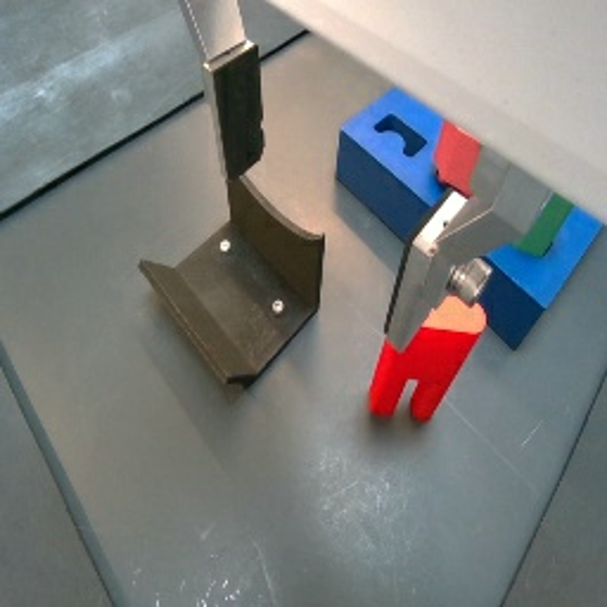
From where this photo was taken, how far away is the surface at <558, 349>?

0.329 metres

Tell me: the surface at <39, 117> or the dark fixture near <238, 297>, which is nearer the camera?

the dark fixture near <238, 297>

Distance of the dark fixture near <238, 297> relative to the surface at <150, 420>?

0.108 metres

